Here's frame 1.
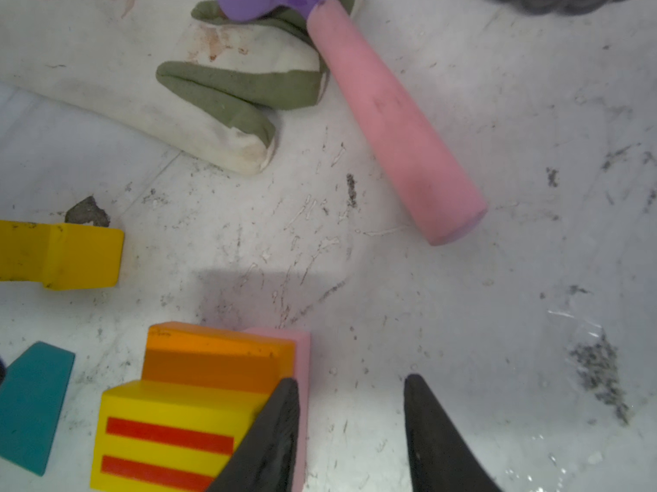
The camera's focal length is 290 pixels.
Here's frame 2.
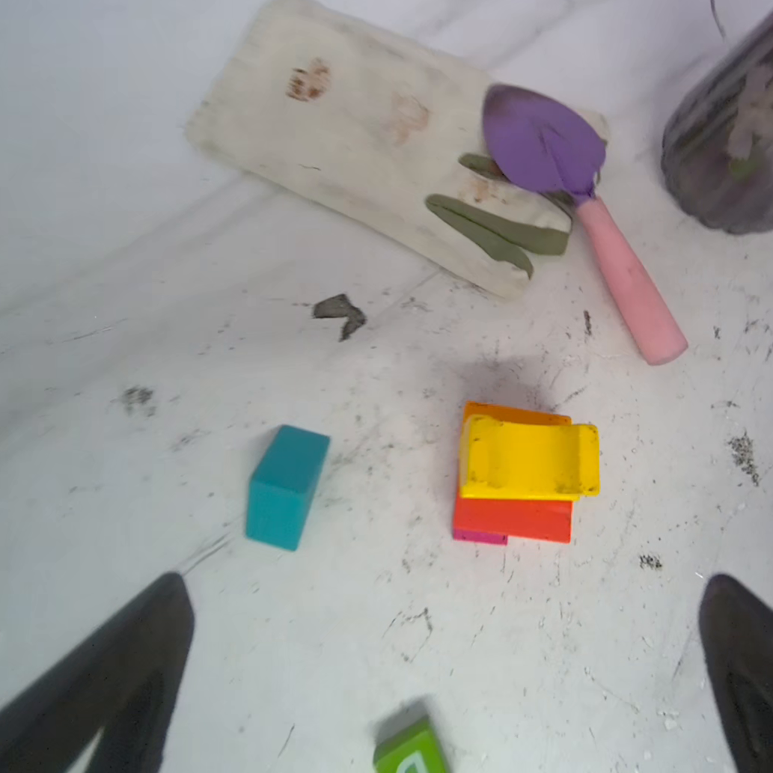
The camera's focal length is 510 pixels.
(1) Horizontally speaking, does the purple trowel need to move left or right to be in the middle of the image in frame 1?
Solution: left
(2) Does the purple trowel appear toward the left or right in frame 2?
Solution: right
